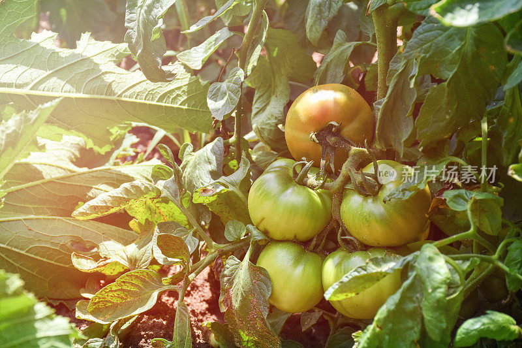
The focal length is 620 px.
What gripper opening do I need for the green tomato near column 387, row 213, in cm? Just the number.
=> 7.0
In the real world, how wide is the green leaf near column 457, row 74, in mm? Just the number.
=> 72
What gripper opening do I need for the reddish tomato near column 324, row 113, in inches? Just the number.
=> 2.8
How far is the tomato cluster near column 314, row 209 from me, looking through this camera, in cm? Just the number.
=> 50.2
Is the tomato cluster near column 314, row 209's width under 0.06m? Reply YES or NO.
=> NO.
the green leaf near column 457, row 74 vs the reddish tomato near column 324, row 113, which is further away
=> reddish tomato
